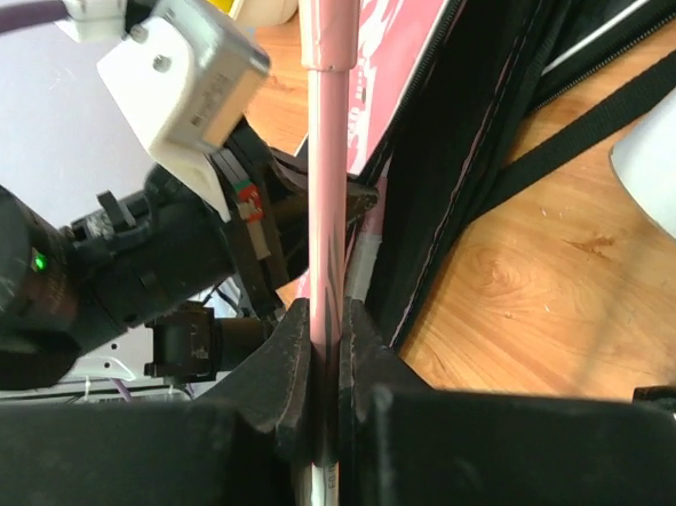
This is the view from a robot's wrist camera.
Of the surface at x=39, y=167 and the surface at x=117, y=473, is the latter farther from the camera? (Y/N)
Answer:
N
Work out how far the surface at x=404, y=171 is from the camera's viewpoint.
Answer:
~361 mm
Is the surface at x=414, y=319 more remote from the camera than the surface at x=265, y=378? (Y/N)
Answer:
Y
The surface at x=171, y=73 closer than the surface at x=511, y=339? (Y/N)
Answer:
Y
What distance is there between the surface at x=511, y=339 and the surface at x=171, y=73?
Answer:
~238 mm
